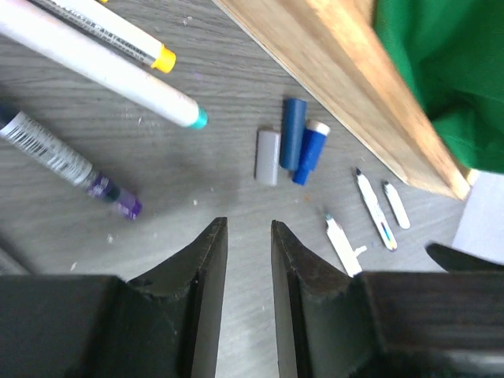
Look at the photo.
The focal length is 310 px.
**Question:** With 5 cm more along my pointing direction, would I still be short of the yellow cap located at [165, 62]?
**Answer:** no

**Question:** Tell me which way, left or right, the TCP should go for the slim white pen located at [25, 23]. Reply in plain English.
**Answer:** The slim white pen located at [25, 23]? left.

**Question:** In gripper-forward terms, how far away is the slim white pen located at [25, 23] from the tips (cm)? Round it. Reply in plain English.
**Answer:** 2 cm ahead.

**Question:** Could you tell me how far to the left or right the yellow cap located at [165, 62] is from the fingers (cm)? Round it. Reply in plain English.
**Answer:** Roughly 3 cm left.

